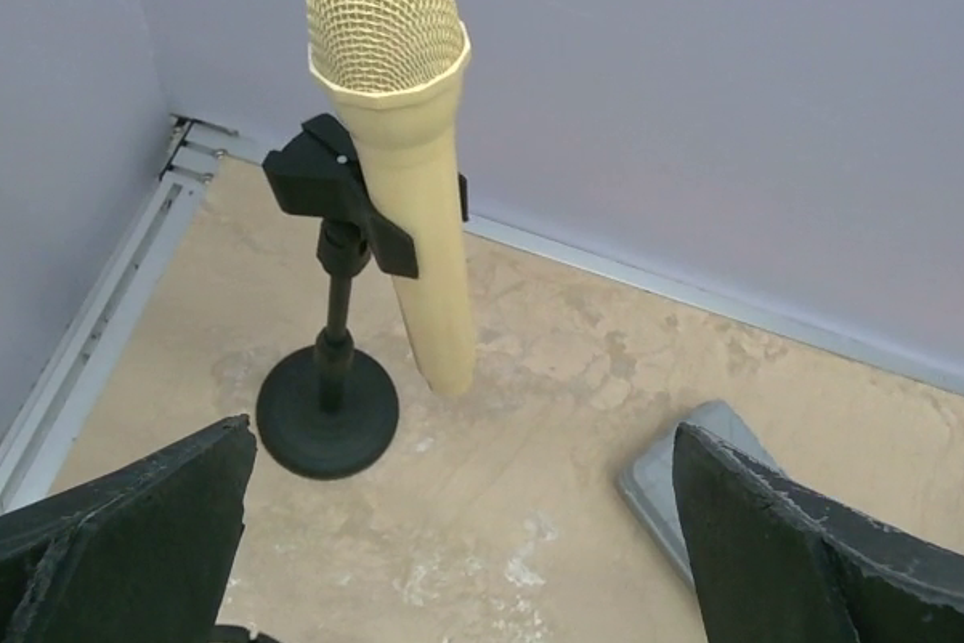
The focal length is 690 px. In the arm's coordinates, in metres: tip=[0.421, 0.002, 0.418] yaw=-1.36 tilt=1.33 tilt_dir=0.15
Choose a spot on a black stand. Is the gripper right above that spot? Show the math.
Black stand: at (328, 408)
Going straight down, the gripper lands at: (360, 607)
Error right in the picture: about -0.038 m
Error up in the picture: about 0.137 m
Picture right, in the arm's axes = (cos(yaw), sin(yaw)) = (cos(-1.36), sin(-1.36)) = (0.209, -0.978)
Picture up, in the arm's axes = (-sin(yaw), cos(yaw)) = (0.978, 0.209)
Move = error right * picture right + error up * picture up = -0.038 * (0.209, -0.978) + 0.137 * (0.978, 0.209) = (0.126, 0.066) m
Goal = tip + move = (0.421, 0.002) + (0.126, 0.066) = (0.547, 0.068) m
Distance to move = sqrt(0.126^2 + 0.066^2) = 0.142 m
Lined up (within 0.02 m)? 0.142 >= 0.02, so no
